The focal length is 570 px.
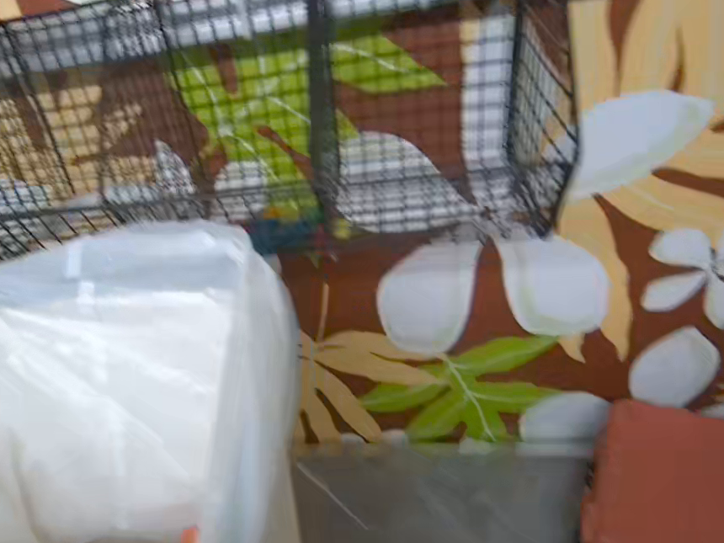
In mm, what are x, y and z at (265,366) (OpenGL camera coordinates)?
(-35, -32, -196)

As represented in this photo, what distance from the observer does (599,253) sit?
48.9 centimetres

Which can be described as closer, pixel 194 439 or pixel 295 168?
pixel 194 439

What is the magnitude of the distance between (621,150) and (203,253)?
318mm

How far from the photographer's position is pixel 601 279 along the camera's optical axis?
500mm

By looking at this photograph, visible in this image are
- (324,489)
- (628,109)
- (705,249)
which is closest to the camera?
(628,109)

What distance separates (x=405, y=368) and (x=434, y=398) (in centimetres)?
4.5

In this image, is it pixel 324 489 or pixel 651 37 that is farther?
pixel 324 489

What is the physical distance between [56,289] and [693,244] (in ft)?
1.502

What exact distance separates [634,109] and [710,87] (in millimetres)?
44

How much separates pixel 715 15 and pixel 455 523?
0.381m

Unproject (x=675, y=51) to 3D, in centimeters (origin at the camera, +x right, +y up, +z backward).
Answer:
(19.4, 12.8, -41.9)

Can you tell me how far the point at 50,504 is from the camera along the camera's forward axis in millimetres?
342

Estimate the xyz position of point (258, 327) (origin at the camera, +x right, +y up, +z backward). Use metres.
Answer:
(-0.041, -0.020, -0.210)

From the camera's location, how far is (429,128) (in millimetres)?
443

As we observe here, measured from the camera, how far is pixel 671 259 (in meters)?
0.491

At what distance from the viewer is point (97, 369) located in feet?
1.029

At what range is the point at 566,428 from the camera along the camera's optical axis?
571 mm

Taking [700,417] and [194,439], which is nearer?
[194,439]

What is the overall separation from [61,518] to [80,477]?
38 millimetres

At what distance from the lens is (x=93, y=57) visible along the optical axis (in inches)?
15.01

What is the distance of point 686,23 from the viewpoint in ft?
1.350

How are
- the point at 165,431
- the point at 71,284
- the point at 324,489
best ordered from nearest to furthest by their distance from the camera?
the point at 71,284 → the point at 165,431 → the point at 324,489
